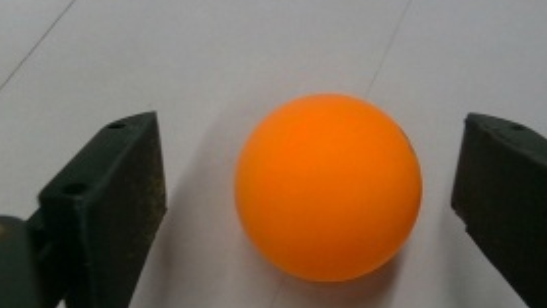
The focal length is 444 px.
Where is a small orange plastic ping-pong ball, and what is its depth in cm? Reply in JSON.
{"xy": [329, 186], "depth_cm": 8.0}
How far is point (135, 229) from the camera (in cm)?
8.3
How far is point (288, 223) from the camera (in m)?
0.08
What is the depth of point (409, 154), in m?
0.09
